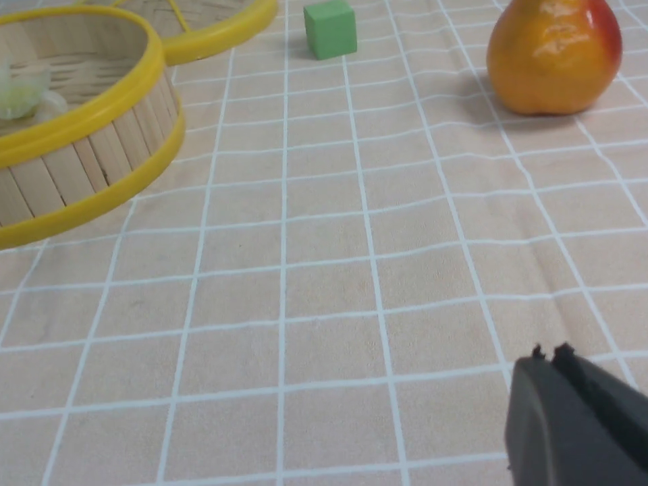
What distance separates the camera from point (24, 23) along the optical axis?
48.0 centimetres

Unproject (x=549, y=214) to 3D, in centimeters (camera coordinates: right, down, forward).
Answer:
(12.2, -1.5, 34.0)

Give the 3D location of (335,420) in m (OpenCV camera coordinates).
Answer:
(0.005, 0.074, 0.255)

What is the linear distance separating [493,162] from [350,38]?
19.4cm

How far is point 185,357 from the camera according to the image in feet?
0.948

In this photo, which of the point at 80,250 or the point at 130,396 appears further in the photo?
the point at 80,250

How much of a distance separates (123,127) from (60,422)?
7.07 inches

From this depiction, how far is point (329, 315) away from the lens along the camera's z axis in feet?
0.984

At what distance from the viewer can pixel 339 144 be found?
41.7 cm

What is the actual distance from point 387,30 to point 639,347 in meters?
0.373

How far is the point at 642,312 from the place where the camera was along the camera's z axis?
282mm

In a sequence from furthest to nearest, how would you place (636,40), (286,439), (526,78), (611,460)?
1. (636,40)
2. (526,78)
3. (286,439)
4. (611,460)

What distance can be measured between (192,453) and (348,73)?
341 mm

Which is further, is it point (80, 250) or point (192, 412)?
point (80, 250)

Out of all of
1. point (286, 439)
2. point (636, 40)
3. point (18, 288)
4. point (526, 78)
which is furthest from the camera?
point (636, 40)

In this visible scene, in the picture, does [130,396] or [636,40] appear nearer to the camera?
[130,396]

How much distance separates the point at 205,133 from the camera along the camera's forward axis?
0.446 meters

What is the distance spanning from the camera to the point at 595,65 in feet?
1.259

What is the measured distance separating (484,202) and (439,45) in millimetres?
214

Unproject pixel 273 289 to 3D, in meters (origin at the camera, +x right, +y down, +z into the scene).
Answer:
(-0.027, 0.024, 0.318)

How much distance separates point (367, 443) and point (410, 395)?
0.093 feet

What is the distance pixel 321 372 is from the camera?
0.274 metres

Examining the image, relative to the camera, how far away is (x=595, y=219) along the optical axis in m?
0.334
